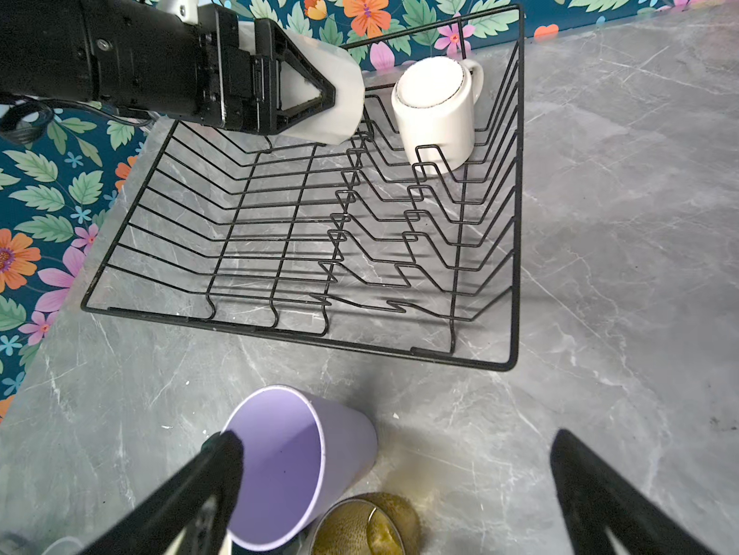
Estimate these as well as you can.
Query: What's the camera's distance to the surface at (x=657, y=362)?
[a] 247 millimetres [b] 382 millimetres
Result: [a]
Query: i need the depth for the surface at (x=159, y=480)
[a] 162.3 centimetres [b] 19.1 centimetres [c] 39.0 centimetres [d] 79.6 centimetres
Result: [c]
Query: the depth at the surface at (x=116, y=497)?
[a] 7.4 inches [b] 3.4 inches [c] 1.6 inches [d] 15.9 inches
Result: [d]
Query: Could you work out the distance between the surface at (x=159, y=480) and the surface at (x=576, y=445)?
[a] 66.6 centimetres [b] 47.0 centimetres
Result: [b]
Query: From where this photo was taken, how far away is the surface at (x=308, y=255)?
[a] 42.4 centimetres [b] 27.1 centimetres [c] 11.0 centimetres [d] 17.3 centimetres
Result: [a]
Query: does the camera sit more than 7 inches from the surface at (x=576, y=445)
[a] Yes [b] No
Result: [b]
